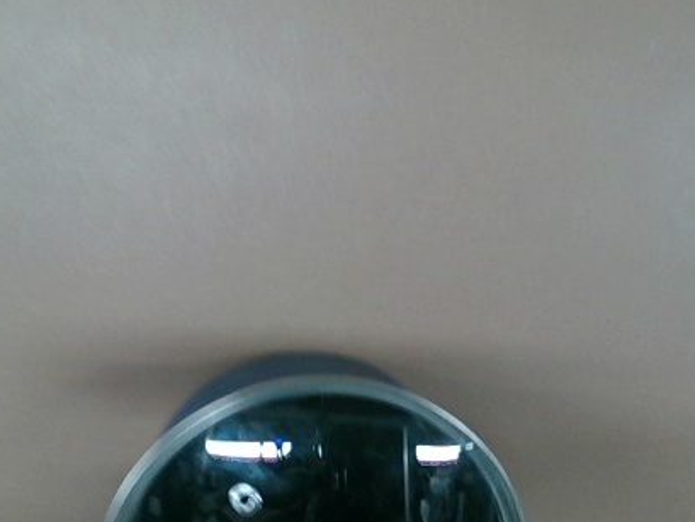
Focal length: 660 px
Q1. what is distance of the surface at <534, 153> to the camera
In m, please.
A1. Roughly 0.339 m

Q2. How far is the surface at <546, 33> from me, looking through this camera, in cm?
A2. Roughly 33.6 cm

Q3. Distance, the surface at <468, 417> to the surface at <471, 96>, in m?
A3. Roughly 0.160 m

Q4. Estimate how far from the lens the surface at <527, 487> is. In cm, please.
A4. Roughly 35.2 cm

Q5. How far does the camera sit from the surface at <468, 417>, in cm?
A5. Roughly 34.3 cm

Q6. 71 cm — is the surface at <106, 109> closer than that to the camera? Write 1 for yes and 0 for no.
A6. 1

